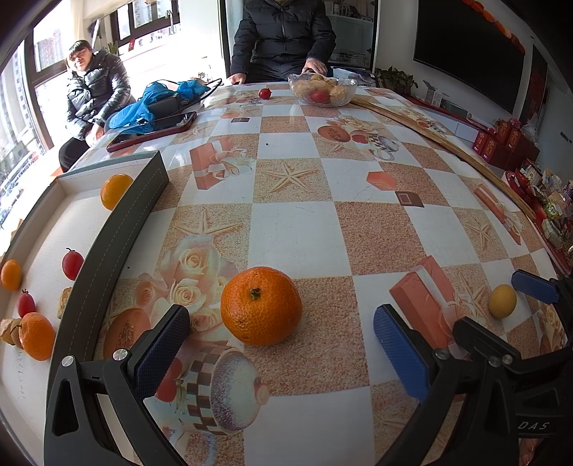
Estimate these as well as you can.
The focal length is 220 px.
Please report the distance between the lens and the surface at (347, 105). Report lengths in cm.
34.0 cm
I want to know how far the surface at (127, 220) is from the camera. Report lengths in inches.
5.2 in
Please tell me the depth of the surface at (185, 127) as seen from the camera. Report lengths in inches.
10.6 in
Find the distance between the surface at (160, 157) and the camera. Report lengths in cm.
16.7 cm
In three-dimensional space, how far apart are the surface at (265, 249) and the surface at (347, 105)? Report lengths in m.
0.357 m
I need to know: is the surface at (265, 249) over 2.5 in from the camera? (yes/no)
yes
